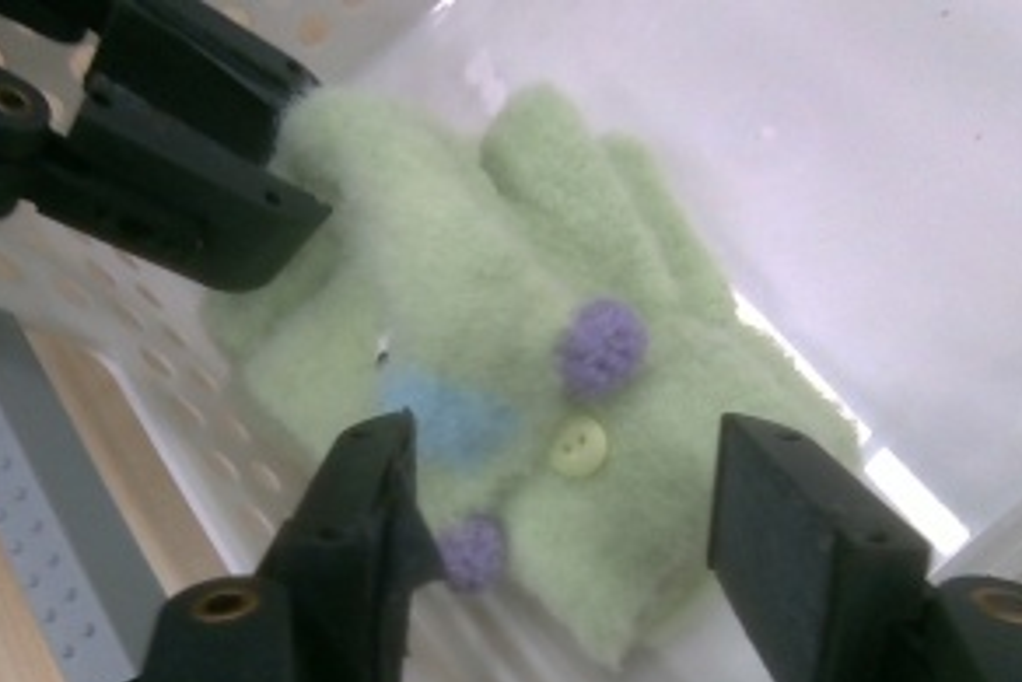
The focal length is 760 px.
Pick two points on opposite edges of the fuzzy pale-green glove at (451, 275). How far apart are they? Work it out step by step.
Physical span ≈ 11.4 cm
Edges: (307, 98), (699, 581)
Apparent span = √((699 − 307)² + (581 − 98)²) = 622 px
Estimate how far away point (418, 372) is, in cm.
12.6
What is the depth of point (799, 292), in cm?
17.0
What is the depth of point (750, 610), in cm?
8.3
